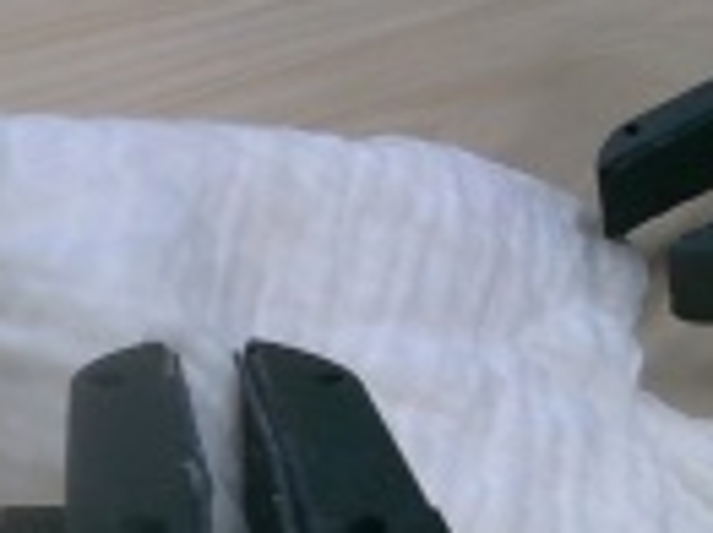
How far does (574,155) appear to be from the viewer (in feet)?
1.052

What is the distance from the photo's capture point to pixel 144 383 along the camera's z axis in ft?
0.335

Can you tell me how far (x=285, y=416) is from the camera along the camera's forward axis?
9.7 centimetres

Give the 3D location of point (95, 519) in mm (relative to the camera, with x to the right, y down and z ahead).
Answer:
(-18, 17, 79)

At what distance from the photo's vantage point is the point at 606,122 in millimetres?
342

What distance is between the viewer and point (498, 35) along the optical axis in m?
0.353

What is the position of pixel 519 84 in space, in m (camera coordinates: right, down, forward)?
(0.041, -0.048, 0.337)

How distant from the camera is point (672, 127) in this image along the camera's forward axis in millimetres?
267

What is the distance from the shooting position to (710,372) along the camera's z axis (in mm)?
273

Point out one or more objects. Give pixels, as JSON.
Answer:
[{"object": "cloth", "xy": [356, 263]}]

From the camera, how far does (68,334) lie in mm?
140
